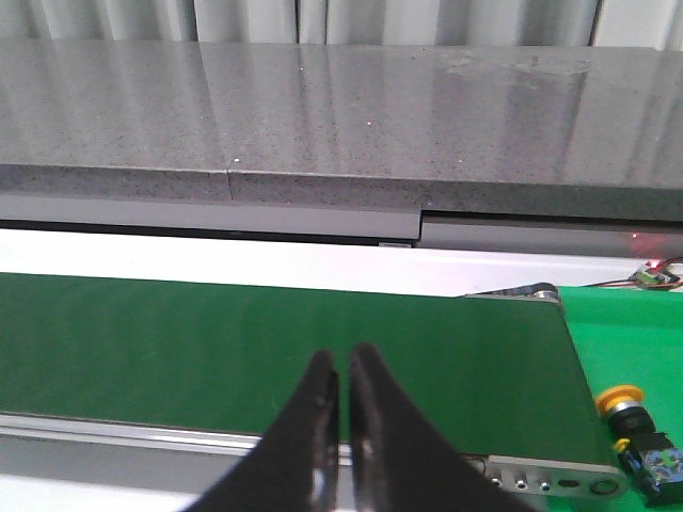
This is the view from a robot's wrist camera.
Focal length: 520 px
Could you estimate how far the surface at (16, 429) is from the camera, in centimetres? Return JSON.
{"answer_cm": 35.9}
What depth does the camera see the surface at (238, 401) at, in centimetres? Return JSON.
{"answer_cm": 35.6}
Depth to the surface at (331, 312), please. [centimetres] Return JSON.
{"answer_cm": 42.8}
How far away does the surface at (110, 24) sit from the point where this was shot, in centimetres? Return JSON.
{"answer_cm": 117.6}
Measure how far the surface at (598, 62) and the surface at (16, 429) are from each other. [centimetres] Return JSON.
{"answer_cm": 102.5}
